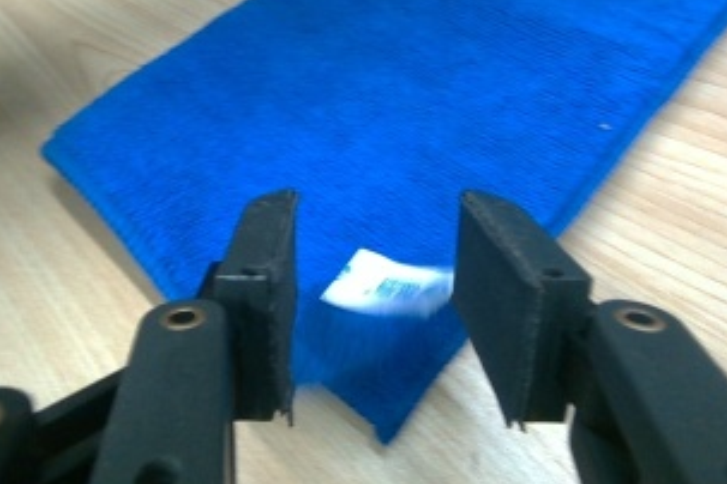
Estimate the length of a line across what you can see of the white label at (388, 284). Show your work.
True size ~ 1.6 cm
Endpoints: (382, 315), (393, 261)
Size in the image = sqrt((393 - 382)**2 + (315 - 261)**2) = 55 px
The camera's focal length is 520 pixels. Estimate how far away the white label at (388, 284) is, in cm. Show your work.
Depth = focal length * true size / size in the image = 520 * 1.6 / 55 = 15.1 cm
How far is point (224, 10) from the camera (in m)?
0.228
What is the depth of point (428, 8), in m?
0.207
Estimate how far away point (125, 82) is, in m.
0.197
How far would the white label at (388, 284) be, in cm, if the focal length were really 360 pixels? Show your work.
Depth = focal length * true size / size in the image = 360 * 1.6 / 55 = 10.5 cm
